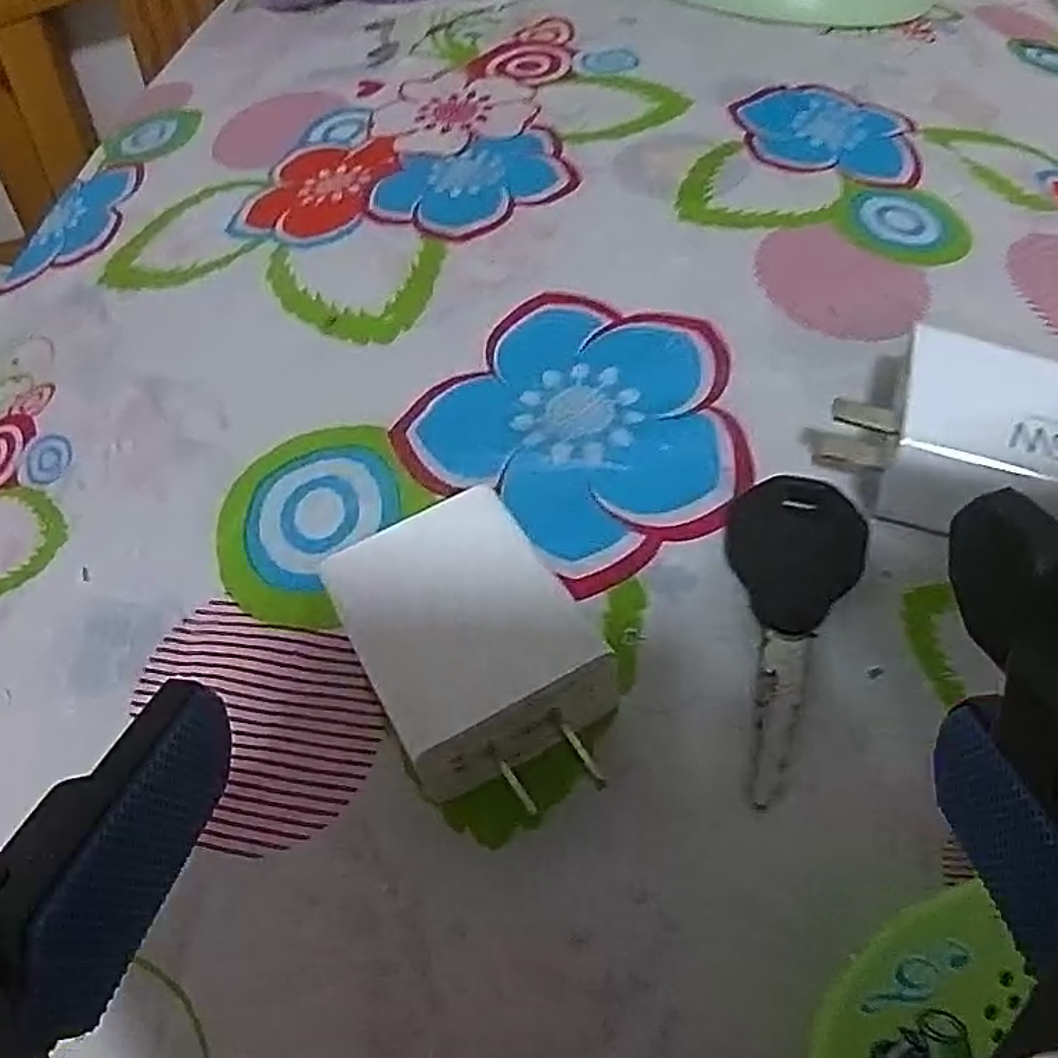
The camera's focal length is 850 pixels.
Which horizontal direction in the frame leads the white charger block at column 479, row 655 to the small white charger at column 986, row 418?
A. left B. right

B.

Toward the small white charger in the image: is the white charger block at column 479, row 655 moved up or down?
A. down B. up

B.

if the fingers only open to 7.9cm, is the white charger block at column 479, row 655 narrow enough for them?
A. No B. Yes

B.

